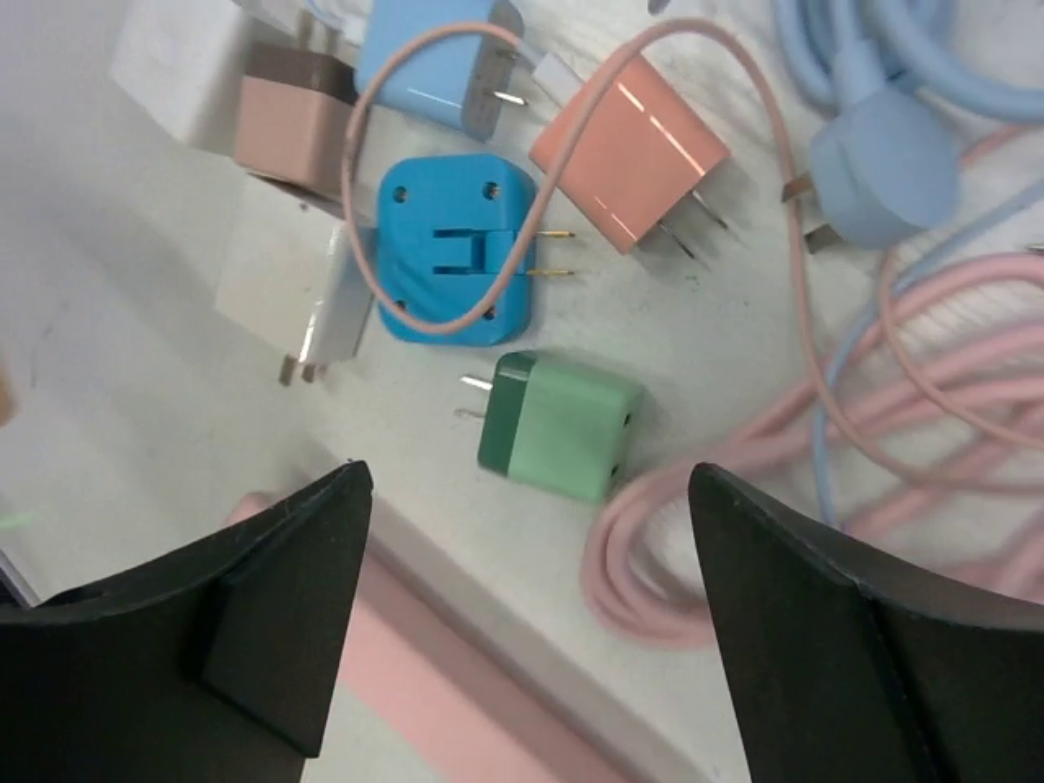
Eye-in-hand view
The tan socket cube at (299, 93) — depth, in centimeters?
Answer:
roughly 22.2 cm
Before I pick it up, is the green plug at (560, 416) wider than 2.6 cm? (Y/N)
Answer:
Y
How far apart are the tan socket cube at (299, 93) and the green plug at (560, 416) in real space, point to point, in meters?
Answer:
roughly 0.145 m
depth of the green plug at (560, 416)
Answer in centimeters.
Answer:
roughly 20.1 cm
